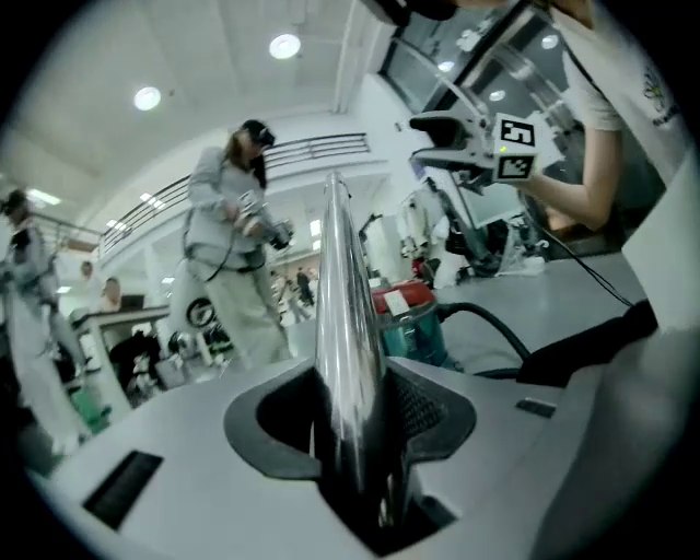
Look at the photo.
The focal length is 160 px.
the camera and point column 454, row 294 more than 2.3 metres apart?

no

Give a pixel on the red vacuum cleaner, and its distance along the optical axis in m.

column 399, row 312, 0.5 metres

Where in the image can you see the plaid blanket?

not found

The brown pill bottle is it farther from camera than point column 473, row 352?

no brown pill bottle in view

